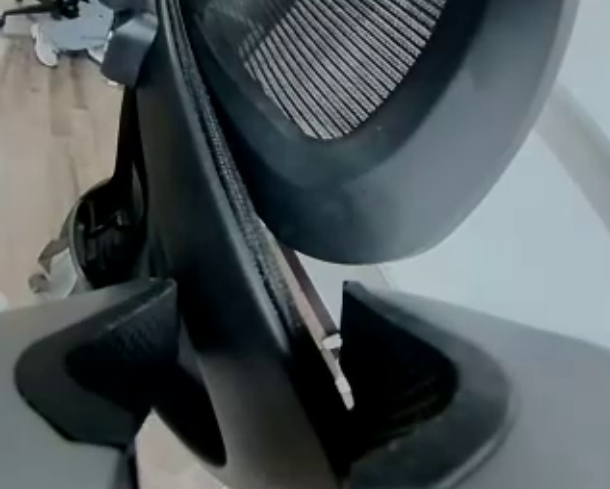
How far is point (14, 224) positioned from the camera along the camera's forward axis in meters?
0.739

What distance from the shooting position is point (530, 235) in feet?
3.444

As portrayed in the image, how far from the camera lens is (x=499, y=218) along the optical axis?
1.096 meters

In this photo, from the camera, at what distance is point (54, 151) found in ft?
2.941

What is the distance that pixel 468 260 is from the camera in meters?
1.198

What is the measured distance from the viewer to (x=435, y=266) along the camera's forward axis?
1270 millimetres

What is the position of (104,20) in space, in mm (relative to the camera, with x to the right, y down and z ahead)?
(-974, -1016, 907)

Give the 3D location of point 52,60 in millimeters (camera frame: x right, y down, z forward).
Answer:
(-1254, -811, 912)

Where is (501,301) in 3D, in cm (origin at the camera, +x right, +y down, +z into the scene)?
(80.4, 27.6, 116.3)

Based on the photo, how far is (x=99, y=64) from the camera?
1.170 metres

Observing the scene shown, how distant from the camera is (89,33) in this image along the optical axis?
0.920 metres

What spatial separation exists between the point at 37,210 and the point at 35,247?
14.1cm

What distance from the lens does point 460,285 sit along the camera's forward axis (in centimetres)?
123.8
